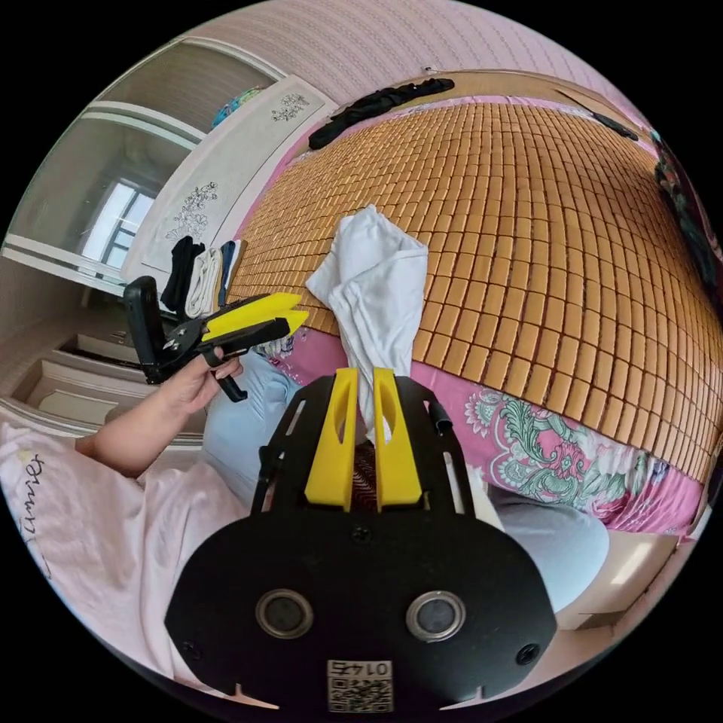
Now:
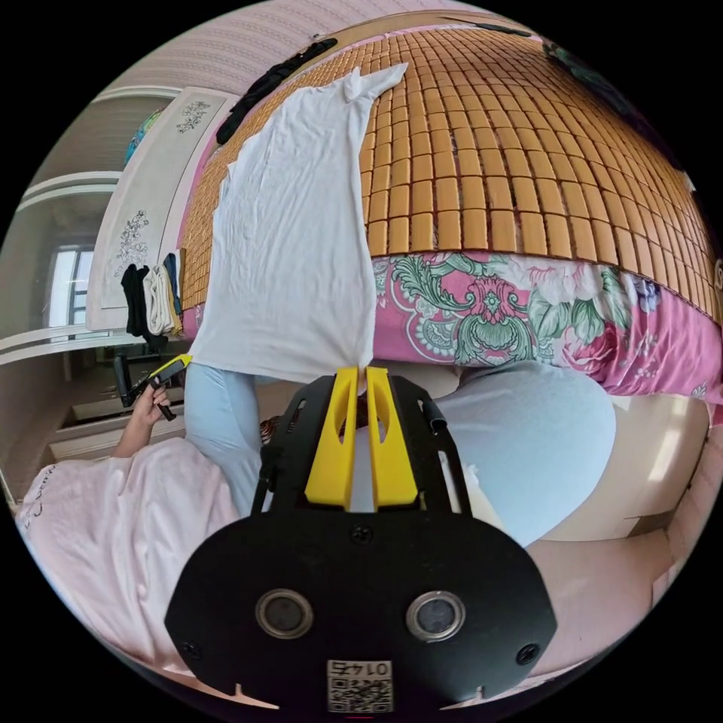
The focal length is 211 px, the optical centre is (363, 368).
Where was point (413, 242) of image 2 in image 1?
[529, 392]
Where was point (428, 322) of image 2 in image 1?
[514, 462]
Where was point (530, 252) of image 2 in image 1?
[605, 433]
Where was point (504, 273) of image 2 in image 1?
[582, 443]
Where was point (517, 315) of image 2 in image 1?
[577, 476]
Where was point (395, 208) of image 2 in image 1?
[523, 349]
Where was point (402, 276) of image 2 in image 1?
[509, 417]
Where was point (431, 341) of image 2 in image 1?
[507, 473]
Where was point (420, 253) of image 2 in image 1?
[529, 402]
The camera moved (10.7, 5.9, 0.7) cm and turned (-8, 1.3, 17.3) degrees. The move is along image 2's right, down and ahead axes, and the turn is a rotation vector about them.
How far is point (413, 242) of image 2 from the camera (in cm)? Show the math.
Match in image 1: (529, 392)
Lens distortion: too large to triangulate
Estimated depth ≈ 15.8 cm
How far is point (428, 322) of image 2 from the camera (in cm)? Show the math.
Match in image 1: (514, 462)
Lens distortion: too large to triangulate
Estimated depth ≈ 17.0 cm
